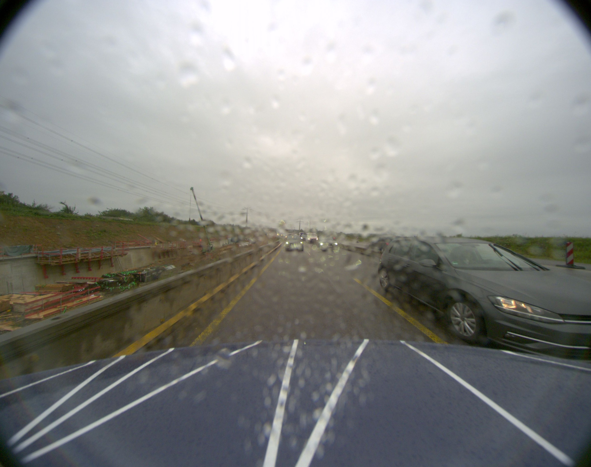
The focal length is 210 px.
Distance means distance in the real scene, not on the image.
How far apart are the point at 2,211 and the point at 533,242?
70745mm

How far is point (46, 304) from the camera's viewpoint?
15.7 m

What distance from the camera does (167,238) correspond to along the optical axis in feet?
194

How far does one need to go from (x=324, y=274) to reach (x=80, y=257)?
123ft

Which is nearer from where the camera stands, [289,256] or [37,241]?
[289,256]

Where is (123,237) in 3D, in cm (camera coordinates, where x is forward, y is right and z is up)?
(4550, -3799, -29)

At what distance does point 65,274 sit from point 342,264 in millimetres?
39244

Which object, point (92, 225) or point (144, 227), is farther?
point (144, 227)

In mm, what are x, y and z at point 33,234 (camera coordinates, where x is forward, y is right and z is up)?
(31075, -39360, 278)

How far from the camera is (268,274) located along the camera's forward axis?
864 cm

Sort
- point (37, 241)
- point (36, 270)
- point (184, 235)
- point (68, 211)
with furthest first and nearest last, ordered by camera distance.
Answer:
point (184, 235), point (68, 211), point (37, 241), point (36, 270)

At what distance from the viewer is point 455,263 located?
4935 millimetres

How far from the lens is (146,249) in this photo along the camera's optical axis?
45032 millimetres

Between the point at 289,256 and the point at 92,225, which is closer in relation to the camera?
the point at 289,256

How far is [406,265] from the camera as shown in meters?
4.24

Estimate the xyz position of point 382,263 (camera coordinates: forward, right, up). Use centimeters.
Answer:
(547, 225, -72)

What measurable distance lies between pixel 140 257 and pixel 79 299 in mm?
28136

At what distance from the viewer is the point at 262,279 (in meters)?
7.75

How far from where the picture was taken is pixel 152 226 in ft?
199

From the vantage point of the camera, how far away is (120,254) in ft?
118

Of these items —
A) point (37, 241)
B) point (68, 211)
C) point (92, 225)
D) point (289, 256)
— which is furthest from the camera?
point (68, 211)

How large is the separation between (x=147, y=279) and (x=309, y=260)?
985 inches

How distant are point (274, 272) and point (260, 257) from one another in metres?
2.92
